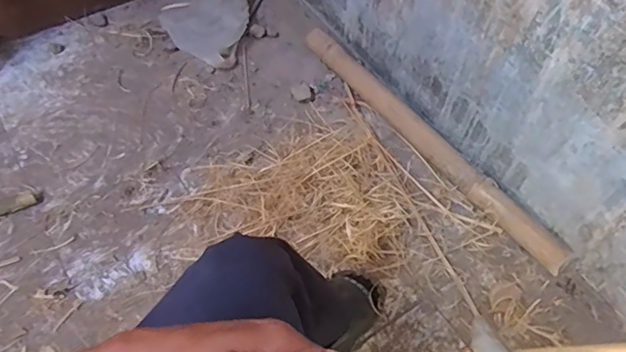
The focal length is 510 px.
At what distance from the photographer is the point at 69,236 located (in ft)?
3.784

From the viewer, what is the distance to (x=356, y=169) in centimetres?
117.1

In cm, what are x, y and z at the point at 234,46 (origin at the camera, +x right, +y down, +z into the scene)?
(-22.5, -37.2, 146.4)

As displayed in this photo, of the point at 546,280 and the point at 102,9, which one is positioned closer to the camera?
the point at 546,280

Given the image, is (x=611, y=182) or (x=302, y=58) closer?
(x=611, y=182)

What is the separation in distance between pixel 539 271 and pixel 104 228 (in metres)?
0.976

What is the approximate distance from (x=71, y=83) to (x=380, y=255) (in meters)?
1.002

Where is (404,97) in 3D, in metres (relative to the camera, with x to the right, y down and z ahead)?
(0.246, -0.212, 1.378)

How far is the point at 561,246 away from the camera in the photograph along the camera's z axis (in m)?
1.096

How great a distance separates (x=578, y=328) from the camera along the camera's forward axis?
1.032m

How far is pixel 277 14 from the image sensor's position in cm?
161.4

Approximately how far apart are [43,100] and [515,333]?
52.33 inches

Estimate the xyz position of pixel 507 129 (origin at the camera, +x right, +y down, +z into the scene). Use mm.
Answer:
(420, -100, 1100)

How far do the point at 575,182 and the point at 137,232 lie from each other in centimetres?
93.4

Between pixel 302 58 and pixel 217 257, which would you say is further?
pixel 302 58

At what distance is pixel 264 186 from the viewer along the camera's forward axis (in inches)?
45.03

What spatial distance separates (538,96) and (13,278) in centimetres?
114.3

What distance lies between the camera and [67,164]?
1.275 metres

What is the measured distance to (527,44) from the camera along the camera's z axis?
3.098 feet

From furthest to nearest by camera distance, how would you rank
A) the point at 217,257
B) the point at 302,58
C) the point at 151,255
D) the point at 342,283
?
1. the point at 302,58
2. the point at 151,255
3. the point at 342,283
4. the point at 217,257

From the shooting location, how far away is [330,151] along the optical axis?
3.821 feet

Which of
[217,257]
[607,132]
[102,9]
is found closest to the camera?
[217,257]

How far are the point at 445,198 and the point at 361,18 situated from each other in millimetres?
549
